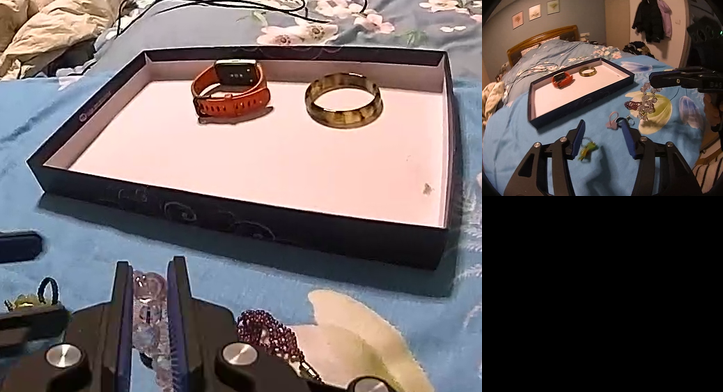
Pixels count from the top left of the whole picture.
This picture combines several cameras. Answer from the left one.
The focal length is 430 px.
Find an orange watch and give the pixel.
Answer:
(232, 91)

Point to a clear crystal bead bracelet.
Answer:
(150, 318)

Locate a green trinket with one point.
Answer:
[22,302]

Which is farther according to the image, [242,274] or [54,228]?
[54,228]

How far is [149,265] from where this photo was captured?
250 millimetres

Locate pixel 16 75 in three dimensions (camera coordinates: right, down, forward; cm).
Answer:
(-45.9, -25.1, 77.6)

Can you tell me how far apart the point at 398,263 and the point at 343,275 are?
0.03m

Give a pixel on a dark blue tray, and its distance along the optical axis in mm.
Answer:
(242,228), 249 mm

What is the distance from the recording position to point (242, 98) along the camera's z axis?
13.24 inches

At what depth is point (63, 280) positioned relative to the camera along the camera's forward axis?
9.90 inches

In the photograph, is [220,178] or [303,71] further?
[303,71]

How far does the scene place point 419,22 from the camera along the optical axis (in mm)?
667

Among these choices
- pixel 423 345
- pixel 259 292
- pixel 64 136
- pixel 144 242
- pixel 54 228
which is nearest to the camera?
pixel 423 345

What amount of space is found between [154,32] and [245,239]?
521 millimetres

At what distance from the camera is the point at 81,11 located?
0.90m

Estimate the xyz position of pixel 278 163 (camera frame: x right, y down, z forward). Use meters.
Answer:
(0.026, -0.023, 0.297)

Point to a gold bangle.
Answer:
(345,99)

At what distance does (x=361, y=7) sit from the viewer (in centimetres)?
78.4

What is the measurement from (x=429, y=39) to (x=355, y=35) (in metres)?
0.13

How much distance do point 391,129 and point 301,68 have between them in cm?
10.5

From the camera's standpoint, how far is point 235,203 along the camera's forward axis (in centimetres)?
23.6

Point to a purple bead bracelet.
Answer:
[266,332]

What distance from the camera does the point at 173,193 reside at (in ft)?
0.83
